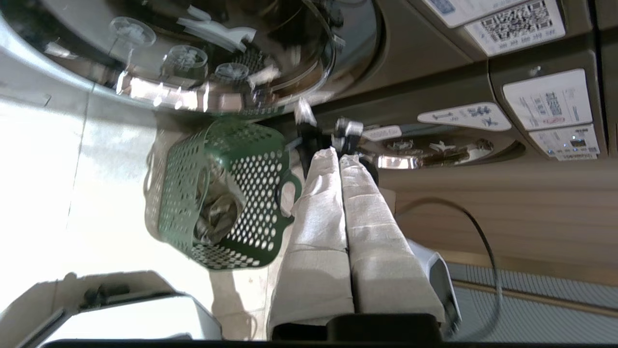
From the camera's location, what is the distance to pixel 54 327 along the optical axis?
0.60 m

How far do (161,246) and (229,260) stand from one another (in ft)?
0.89

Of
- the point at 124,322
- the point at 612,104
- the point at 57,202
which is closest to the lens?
the point at 612,104

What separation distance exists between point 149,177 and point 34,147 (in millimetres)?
281

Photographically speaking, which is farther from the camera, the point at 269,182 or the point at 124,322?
the point at 269,182

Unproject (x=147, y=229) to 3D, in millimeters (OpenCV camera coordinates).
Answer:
(-491, 154, 951)

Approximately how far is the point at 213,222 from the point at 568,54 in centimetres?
94.9

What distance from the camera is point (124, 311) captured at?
0.67m

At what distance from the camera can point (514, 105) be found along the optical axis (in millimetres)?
564

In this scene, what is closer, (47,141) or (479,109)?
(479,109)

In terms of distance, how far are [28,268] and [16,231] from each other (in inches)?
3.83

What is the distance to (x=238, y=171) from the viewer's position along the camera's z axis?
1074 millimetres

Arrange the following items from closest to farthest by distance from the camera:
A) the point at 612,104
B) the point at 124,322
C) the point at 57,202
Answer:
the point at 612,104
the point at 124,322
the point at 57,202

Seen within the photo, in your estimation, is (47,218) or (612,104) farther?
(47,218)

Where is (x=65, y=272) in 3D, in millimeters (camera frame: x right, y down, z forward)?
(-634, 243, 808)

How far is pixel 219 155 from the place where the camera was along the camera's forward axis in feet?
3.60

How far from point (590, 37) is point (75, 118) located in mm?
1082

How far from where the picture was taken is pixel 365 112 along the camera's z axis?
0.70 m

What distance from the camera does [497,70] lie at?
0.49 metres

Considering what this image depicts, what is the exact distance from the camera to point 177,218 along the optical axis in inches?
32.48

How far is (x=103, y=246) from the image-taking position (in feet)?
2.86

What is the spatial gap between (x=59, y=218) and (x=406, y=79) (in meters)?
0.90

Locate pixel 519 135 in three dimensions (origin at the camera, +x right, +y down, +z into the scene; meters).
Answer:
(0.464, -0.098, 0.678)
